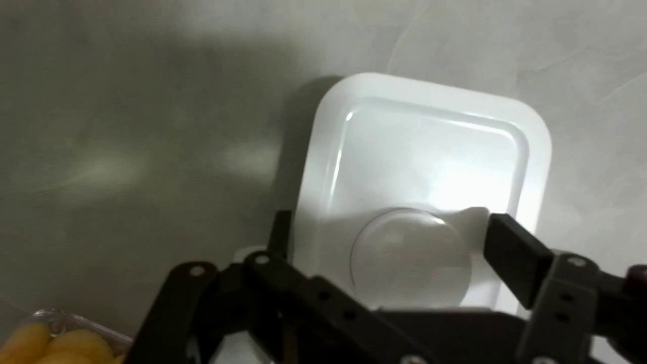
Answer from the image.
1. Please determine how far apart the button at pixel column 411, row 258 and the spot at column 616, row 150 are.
13.4 cm.
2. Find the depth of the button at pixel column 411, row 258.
16.5 cm.
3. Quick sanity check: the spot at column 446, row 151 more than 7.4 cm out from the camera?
Yes.
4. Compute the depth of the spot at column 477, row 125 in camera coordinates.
16.5 cm.
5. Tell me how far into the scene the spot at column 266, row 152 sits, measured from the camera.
19.3 cm.
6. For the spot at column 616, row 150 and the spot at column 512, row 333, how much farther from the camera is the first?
11.3 cm.
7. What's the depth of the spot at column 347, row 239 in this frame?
16.9 cm.
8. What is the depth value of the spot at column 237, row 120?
19.1 cm.
